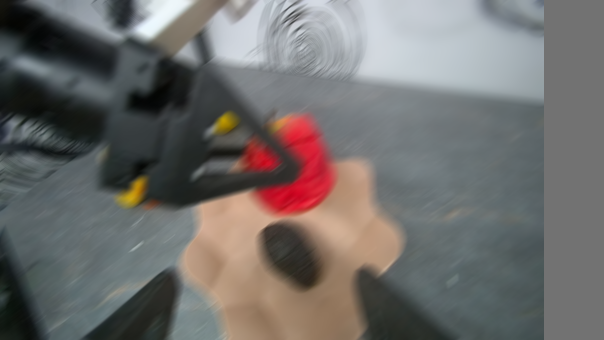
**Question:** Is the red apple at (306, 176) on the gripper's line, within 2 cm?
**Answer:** no

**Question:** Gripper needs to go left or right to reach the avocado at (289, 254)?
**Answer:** right

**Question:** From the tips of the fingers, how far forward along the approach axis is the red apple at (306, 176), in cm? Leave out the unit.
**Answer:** 5.6

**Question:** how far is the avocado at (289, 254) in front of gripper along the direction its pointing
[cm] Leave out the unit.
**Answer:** 8.5

